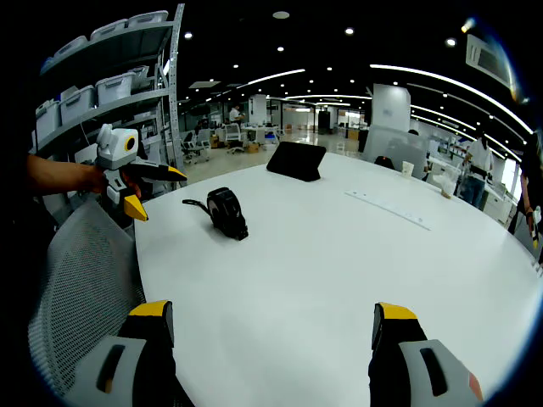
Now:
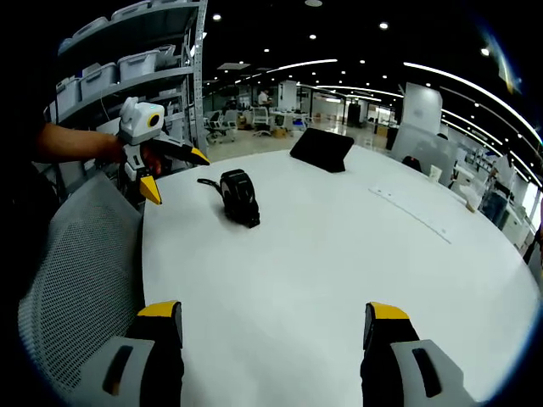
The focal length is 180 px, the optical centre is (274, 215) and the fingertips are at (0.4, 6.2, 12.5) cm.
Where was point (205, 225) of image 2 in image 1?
[196, 243]
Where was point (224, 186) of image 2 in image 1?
[212, 204]
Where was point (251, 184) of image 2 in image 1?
[236, 200]
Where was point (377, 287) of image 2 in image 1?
[367, 286]
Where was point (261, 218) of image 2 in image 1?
[248, 231]
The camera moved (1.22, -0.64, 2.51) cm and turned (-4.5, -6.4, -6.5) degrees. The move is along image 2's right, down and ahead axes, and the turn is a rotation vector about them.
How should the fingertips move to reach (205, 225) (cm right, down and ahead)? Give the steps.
Match in image 1: (196, 243)
Lens distortion: too large to triangulate
Estimated depth ≈ 32.1 cm
Right of the camera ≈ -13.0 cm
Down from the camera ≈ 1.9 cm
Offset = (right, down, depth) − fingertips = (-13.0, 1.9, 32.1) − (0.4, 6.2, 12.5) = (-13.4, -4.3, 19.6) cm
Between the fingers? no
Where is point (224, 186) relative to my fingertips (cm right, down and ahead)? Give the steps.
Match in image 1: (212, 204)
Lens distortion: too large to triangulate
Estimated depth ≈ 33.7 cm
Right of the camera ≈ -9.8 cm
Down from the camera ≈ -5.6 cm
Offset = (right, down, depth) − fingertips = (-9.8, -5.6, 33.7) − (0.4, 6.2, 12.5) = (-10.2, -11.8, 21.2) cm
Between the fingers? no
